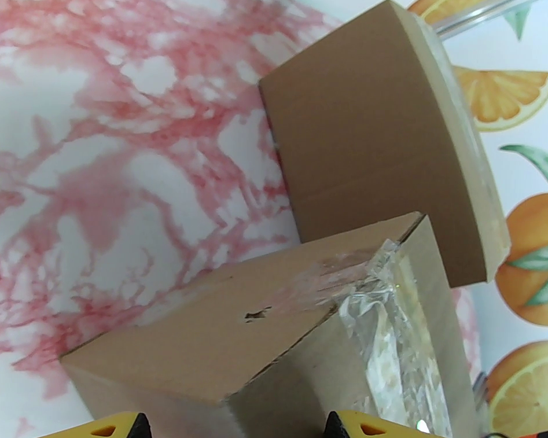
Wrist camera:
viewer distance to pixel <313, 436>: 87 mm
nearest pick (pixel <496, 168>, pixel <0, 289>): pixel <0, 289>
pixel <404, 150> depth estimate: 280 mm
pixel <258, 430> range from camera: 78 mm
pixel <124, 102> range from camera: 263 mm
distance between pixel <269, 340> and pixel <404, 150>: 221 mm
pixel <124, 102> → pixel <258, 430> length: 251 mm
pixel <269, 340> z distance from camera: 101 mm
